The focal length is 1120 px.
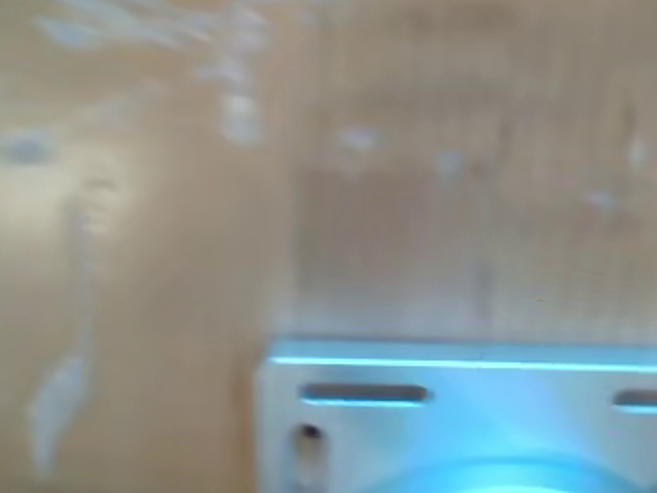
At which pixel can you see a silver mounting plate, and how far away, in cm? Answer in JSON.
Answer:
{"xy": [516, 405], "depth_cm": 28.4}

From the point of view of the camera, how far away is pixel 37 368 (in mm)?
292

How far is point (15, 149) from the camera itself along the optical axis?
26.2 cm

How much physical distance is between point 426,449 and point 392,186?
0.072 metres

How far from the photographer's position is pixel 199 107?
25.6 cm

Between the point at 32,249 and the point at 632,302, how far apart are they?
0.486ft

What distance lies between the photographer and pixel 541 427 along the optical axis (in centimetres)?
28.8

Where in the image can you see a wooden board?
(367, 102)

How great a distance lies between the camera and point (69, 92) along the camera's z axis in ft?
0.838

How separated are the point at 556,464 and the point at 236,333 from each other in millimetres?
90

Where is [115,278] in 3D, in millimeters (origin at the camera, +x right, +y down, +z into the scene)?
(-52, 8, 279)

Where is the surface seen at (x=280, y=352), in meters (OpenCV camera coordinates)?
(-0.012, 0.026, 0.281)

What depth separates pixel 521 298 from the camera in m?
0.280

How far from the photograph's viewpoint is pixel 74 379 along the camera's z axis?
0.963 ft

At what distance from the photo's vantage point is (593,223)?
26.9cm
